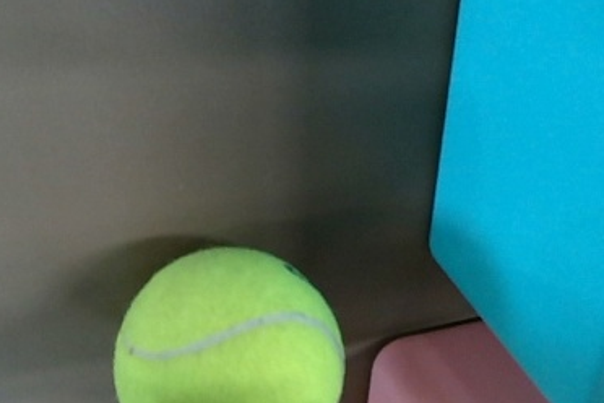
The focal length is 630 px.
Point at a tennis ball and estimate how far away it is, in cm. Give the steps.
Location: (229, 363)
Edge pixels: (114, 365), (345, 365)
Size in pixels = 345 - 114 = 231 px
Actual size: about 6.3 cm
Depth = focal length * actual size / size in pixels = 630 * 6.3 / 231 = 17.2 cm
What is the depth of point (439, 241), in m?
0.209
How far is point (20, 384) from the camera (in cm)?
19.2
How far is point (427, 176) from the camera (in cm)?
20.2
